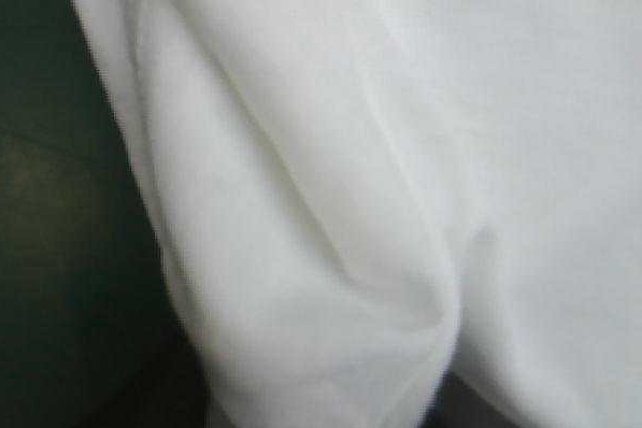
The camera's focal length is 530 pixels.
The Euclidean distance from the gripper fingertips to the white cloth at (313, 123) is 57mm.
